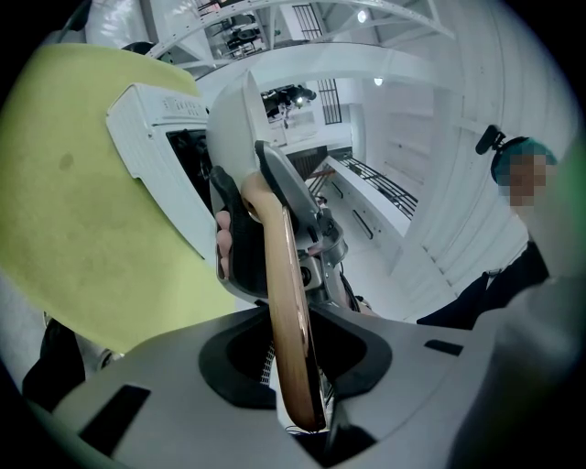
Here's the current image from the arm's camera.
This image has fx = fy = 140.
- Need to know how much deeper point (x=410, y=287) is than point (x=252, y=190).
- Approx. 7.0 feet.
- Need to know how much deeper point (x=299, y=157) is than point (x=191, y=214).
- Approx. 8.0 feet.
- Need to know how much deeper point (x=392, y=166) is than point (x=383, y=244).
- Approx. 4.4 feet.
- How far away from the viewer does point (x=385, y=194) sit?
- Approx. 10.2 feet.
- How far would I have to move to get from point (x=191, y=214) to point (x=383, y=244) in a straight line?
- Approx. 12.1 feet.
